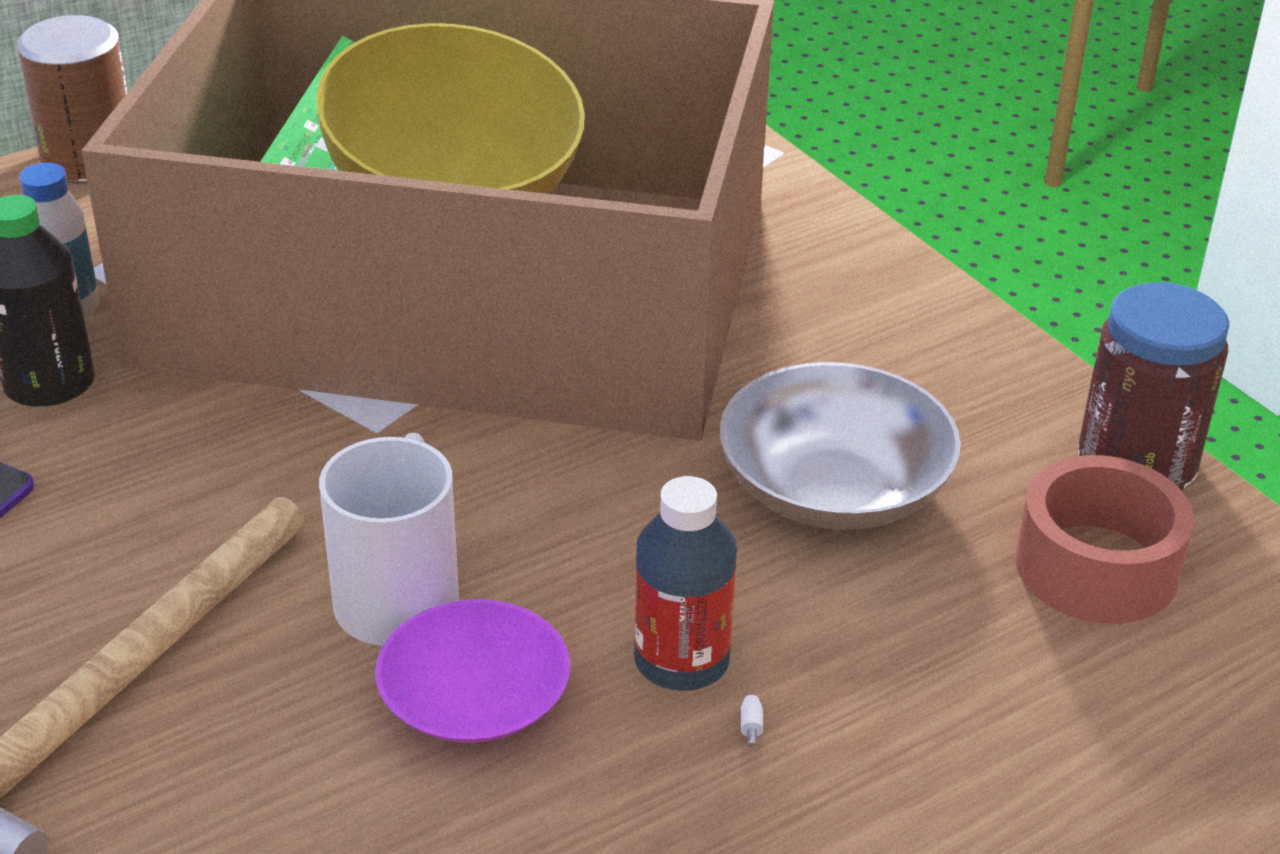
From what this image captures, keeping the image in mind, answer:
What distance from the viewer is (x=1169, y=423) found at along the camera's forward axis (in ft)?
3.925

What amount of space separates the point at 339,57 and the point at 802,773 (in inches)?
22.69

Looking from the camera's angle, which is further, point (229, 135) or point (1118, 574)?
point (229, 135)

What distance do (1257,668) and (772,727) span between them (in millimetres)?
287

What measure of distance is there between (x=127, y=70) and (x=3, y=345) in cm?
55.7

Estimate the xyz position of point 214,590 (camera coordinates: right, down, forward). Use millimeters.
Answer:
(-247, 95, 1132)

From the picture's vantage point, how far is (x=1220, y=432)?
2.617 metres

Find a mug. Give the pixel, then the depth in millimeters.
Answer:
[388, 551], 1080 millimeters

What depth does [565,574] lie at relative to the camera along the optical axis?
1.176m

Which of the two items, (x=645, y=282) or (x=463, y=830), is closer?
(x=463, y=830)

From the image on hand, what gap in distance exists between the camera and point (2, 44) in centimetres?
167.6

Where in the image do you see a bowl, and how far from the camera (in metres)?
(839, 444), 1.271 metres

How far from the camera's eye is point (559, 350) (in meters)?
1.253

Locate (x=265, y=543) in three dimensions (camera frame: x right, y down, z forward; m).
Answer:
(-0.223, 0.069, 1.164)

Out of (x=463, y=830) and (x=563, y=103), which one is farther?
(x=563, y=103)

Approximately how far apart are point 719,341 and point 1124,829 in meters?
0.443

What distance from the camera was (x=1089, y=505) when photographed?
1.208 meters

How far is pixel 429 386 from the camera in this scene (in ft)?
4.236

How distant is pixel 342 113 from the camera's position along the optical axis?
1.317 metres
